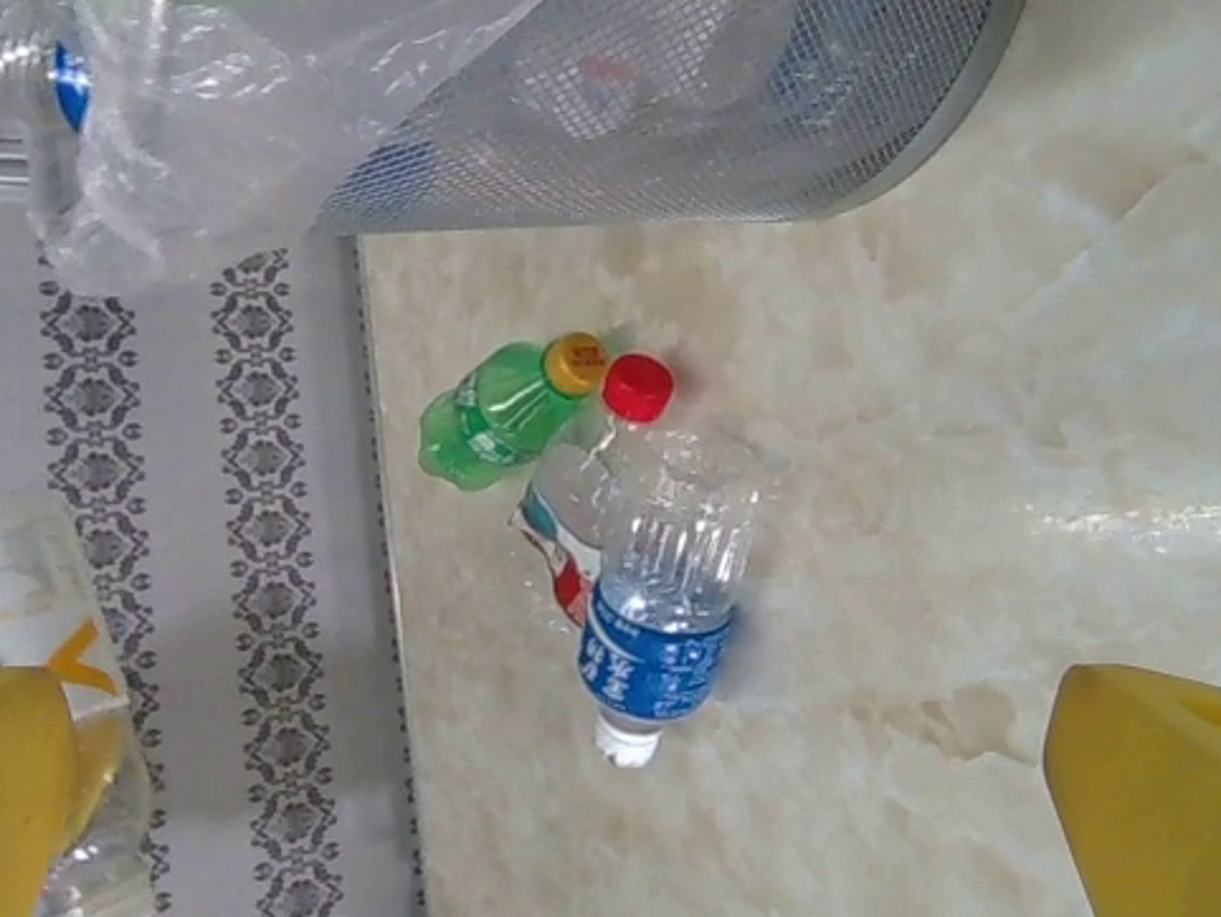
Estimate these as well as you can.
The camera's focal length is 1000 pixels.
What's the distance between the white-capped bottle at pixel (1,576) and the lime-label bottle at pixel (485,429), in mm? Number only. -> 236
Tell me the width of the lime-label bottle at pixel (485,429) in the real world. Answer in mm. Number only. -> 57
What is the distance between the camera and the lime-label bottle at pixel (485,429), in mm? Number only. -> 538
